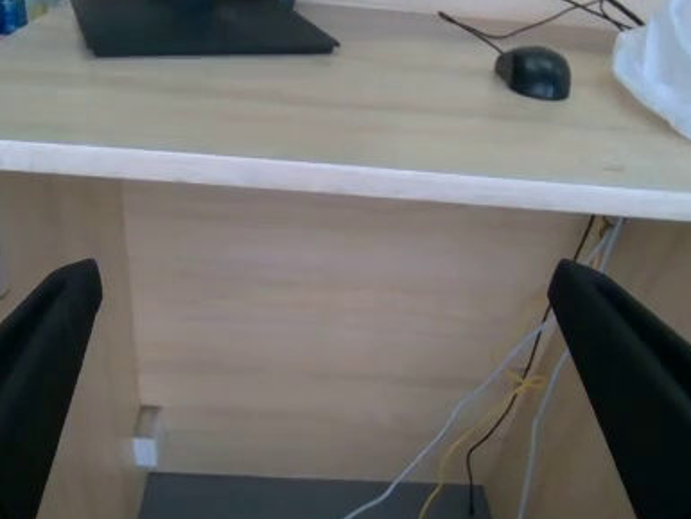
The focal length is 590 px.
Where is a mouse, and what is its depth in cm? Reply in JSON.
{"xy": [532, 67], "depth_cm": 49.4}
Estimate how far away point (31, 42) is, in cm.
49.4
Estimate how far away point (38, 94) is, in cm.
39.0
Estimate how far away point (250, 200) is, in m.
0.879
